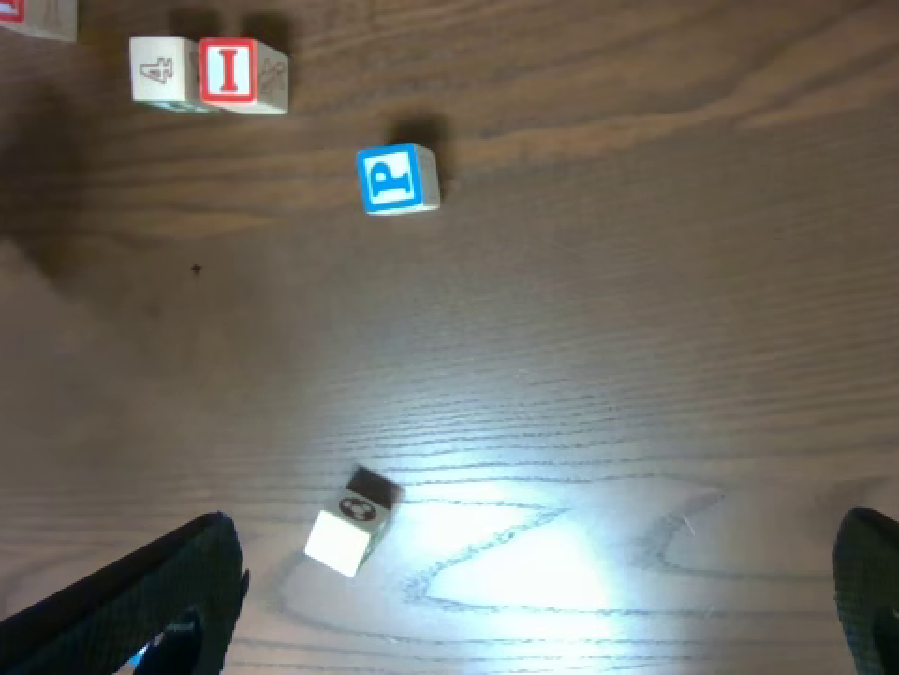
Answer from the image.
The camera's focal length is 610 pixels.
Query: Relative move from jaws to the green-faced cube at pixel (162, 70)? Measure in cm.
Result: 18.3 cm to the left; 6.6 cm up; 25.2 cm forward
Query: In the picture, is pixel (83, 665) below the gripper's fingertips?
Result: yes
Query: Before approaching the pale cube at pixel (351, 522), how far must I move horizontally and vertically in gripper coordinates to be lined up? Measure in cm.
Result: 9.6 cm to the left; 15.6 cm down
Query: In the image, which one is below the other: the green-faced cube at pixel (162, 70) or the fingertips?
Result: the fingertips
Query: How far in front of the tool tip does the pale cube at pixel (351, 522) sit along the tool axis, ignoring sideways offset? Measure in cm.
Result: 18.2 cm
